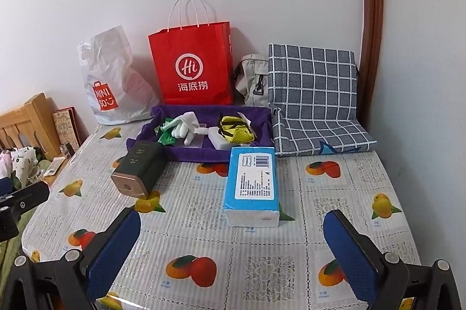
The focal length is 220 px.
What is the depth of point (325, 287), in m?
0.261
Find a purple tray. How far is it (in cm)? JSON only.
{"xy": [209, 114], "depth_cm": 65.0}
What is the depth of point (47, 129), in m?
0.804
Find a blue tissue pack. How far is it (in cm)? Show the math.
Pixel: (251, 190)
Edges: (226, 186), (277, 186)
Size in the image = 277 - 226 = 51 px
Physical size ≈ 8.6 cm
Distance = focal length * physical size / size in the image = 220 * 8.6 / 51 = 37.1 cm
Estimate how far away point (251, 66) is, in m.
0.611
